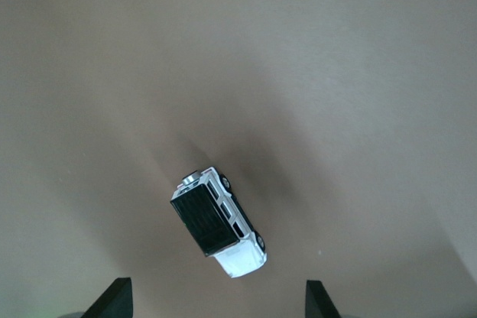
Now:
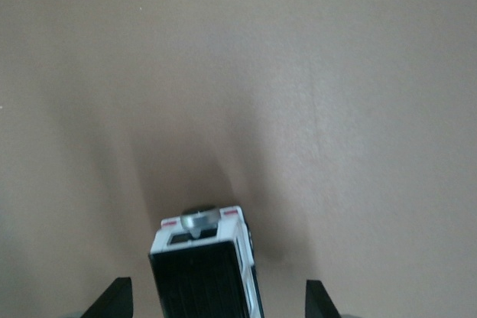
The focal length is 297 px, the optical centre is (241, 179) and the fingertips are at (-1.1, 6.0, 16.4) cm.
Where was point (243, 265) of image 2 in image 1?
[218, 194]
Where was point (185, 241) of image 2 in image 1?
[185, 190]
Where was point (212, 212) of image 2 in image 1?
[195, 174]
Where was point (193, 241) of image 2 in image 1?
[188, 189]
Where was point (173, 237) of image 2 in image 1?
[180, 191]
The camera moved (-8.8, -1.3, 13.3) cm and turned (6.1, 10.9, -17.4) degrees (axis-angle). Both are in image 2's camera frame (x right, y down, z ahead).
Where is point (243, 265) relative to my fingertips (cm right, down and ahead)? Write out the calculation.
Match in image 1: (218, 194)
Lens distortion: small
Corrected for the turn = (218, 194) rotated by (-6.1, -10.9, 17.4) degrees = (151, 210)
Shift in x = 151 − 243 = -92 px
Pixels from centre = 151 − 241 = -90 px
Depth = (focal length × move right − pixels from centre × move ahead) / shift = (297 × (-8.8) − (-90) × 13.3) / (-92) = (-2613.6 − (-1197)) / (-92) = -1416.6 / (-92) = 15.4 cm
Right of the camera = (x − centre x) × depth / focal length = (243 − 241) × 15.4 / 297 = 0.1 cm
Down from the camera = (y − centre y) × depth / focal length = (265 − 179) × 15.4 / 297 = 4.5 cm
Offset = (right, down, depth) − fingertips = (0.1, 4.5, 15.4) − (-1.1, 6.0, 16.4) = (1.2, -1.5, -1.0) cm
Would the fingertips close on that exact spot? maybe
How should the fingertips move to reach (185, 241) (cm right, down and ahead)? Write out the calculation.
Match in image 1: (185, 190)
Lens distortion: small
Corrected for the turn = (185, 190) rotated by (-6.1, -10.9, 17.4) degrees = (118, 196)
Shift in x = 118 − 185 = -67 px
Pixels from centre = 118 − 241 = -123 px
Depth = (focal length × move right − pixels from centre × move ahead) / shift = (297 × (-8.8) − (-123) × 13.3) / (-67) = (-2613.6 − (-1635.9)) / (-67) = -977.7 / (-67) = 14.6 cm
Right of the camera = (x − centre x) × depth / focal length = (185 − 241) × 14.6 / 297 = -2.8 cm
Down from the camera = (y − centre y) × depth / focal length = (241 − 179) × 14.6 / 297 = 3.0 cm
Offset = (right, down, depth) − fingertips = (-2.8, 3.0, 14.6) − (-1.1, 6.0, 16.4) = (-1.7, -3.0, -1.8) cm
Would the fingertips close on that exact spot? no
